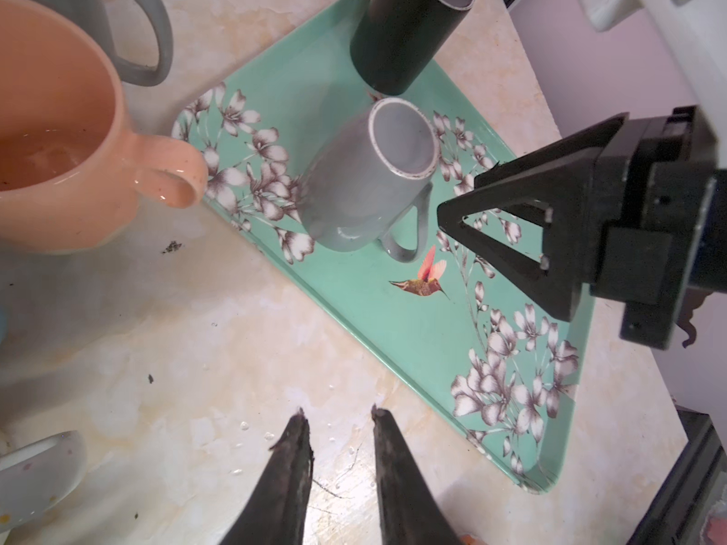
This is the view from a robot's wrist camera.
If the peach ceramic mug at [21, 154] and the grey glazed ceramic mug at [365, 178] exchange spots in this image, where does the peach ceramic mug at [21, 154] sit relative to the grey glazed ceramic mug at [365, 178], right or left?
right
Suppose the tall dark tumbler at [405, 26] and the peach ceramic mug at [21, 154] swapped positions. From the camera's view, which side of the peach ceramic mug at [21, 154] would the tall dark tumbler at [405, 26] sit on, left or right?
left
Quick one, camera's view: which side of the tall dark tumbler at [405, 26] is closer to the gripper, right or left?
left
